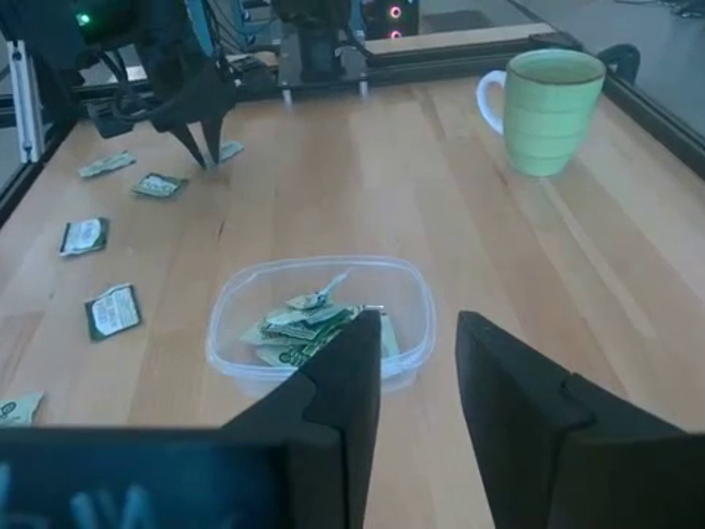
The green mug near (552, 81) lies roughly 15.4 inches from the fingertips.
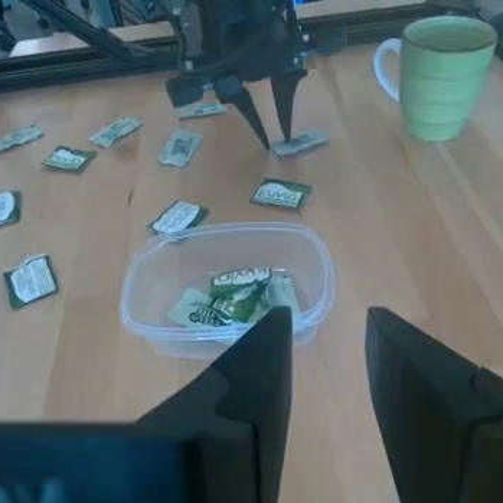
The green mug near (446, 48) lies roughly 16.2 inches from the fingertips.
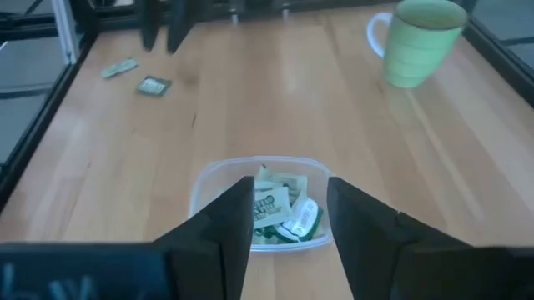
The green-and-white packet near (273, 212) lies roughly 6.6 inches from the fingertips.
